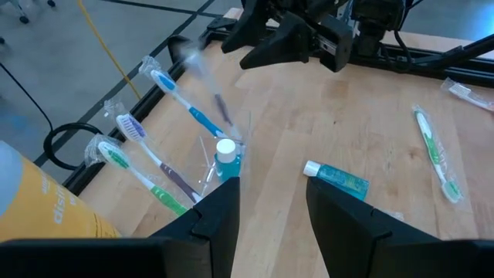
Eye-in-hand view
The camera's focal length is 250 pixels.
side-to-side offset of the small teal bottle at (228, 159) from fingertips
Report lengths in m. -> 0.035 left
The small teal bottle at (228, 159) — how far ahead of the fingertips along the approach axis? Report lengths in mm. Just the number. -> 175
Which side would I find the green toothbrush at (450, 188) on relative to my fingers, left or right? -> right
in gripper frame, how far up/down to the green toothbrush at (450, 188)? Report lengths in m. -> 0.128 down
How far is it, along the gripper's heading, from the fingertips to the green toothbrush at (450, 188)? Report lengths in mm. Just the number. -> 212
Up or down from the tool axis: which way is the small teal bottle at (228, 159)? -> down
